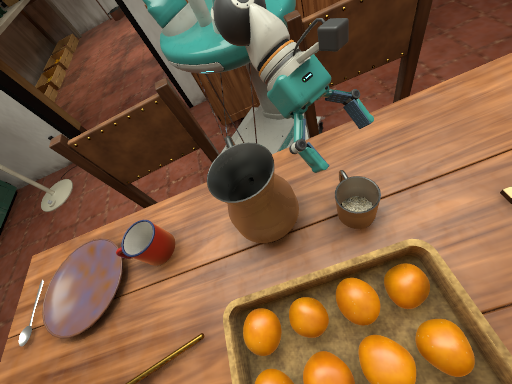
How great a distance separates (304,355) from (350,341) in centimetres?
7.3

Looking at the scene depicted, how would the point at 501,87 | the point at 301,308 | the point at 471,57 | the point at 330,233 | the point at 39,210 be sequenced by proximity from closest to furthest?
the point at 301,308 → the point at 330,233 → the point at 501,87 → the point at 471,57 → the point at 39,210

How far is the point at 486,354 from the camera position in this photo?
30.4cm

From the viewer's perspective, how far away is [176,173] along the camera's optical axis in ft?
5.972

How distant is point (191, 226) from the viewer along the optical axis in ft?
1.901

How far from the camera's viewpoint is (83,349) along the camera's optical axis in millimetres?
509

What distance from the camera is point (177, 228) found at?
1.934 ft

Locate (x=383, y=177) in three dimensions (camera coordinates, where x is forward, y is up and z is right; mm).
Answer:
(489, 29, 255)

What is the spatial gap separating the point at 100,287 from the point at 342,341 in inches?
20.94

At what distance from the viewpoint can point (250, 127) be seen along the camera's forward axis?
4.887 feet

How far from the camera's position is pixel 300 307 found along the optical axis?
363mm

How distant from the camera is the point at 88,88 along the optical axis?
3.162 meters

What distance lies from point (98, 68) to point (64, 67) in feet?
2.903

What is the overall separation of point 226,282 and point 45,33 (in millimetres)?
6032

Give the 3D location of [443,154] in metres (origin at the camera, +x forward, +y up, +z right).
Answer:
(0.473, 0.073, 0.363)

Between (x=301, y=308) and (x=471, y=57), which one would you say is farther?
(x=471, y=57)

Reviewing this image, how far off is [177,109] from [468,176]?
72.6 cm

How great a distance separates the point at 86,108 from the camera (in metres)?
2.880

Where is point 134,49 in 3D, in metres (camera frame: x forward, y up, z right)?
(3.331, 1.944, -1.658)

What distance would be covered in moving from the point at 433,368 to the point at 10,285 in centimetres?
254.4

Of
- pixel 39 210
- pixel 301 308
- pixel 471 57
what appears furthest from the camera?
pixel 39 210

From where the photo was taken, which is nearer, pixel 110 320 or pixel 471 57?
pixel 110 320

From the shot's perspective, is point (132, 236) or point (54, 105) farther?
point (54, 105)
